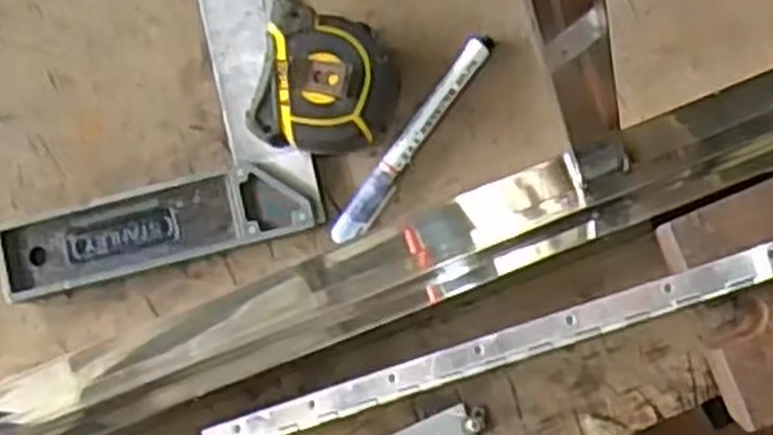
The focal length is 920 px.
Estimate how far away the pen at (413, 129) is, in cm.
50.7
